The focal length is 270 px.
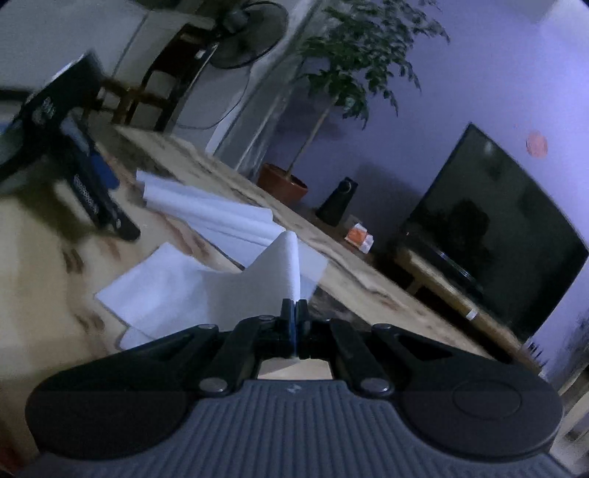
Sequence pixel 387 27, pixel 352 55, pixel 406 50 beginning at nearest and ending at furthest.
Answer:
pixel 352 55, pixel 387 27, pixel 406 50

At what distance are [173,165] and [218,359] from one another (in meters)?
0.527

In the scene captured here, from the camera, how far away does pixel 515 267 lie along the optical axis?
3.481ft

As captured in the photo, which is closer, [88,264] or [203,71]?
[88,264]

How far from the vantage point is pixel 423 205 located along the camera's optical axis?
46.06 inches

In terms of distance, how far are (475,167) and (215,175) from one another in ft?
3.716

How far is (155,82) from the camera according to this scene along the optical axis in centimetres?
143.2

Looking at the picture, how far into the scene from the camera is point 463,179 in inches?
42.51

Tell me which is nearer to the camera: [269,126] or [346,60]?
[346,60]

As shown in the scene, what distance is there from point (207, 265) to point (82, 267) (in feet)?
0.470

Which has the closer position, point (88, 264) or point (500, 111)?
point (88, 264)

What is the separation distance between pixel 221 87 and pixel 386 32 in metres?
0.901

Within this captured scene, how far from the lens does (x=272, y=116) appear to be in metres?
1.275

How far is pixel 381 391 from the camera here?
53mm

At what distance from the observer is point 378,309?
463mm

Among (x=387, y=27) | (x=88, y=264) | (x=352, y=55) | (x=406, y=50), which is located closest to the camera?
(x=88, y=264)

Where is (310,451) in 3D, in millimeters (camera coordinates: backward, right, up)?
(-37, 3, -36)

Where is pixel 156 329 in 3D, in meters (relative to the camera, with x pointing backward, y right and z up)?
(-0.185, -0.106, -0.069)

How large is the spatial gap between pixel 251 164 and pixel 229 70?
51.4 cm

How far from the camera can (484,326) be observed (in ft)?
3.366

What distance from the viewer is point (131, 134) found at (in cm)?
52.8

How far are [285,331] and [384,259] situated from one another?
1.356 meters

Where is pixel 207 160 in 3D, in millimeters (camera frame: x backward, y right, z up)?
(-682, -232, 209)
